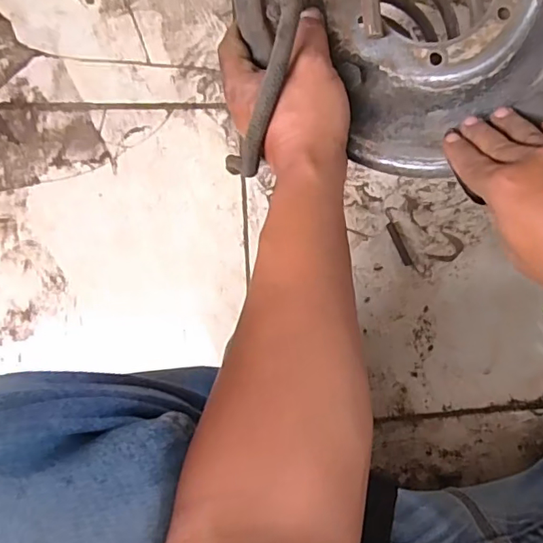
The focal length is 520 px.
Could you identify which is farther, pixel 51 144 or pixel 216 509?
pixel 51 144

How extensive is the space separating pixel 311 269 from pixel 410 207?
402 millimetres

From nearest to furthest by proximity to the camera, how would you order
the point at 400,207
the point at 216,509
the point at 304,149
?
the point at 216,509 → the point at 304,149 → the point at 400,207

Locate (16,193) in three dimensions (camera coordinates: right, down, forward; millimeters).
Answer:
(-286, -92, 677)

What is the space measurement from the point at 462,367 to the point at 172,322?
38.0cm

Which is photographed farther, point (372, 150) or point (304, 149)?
point (372, 150)

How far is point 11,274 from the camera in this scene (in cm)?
68.3

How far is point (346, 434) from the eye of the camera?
0.804ft

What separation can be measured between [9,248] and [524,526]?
2.034 ft

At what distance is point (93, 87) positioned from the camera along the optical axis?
66.0 cm

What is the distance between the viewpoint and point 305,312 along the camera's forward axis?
27.0 cm

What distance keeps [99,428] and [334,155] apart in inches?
7.87

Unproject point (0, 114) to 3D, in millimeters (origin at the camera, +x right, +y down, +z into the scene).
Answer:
(-299, -180, 668)

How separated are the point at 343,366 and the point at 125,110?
50.8 centimetres

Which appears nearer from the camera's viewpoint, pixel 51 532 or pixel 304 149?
pixel 51 532

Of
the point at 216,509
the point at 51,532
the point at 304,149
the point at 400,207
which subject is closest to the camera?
the point at 51,532

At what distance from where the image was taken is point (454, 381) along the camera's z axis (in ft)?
2.153

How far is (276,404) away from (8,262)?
1.762 ft

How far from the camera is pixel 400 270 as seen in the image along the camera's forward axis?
652mm

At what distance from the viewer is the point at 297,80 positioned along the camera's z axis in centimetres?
32.6

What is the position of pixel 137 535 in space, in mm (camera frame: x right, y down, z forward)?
(-50, 104, 221)

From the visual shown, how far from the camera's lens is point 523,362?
0.648 m

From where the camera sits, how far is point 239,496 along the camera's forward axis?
0.223m
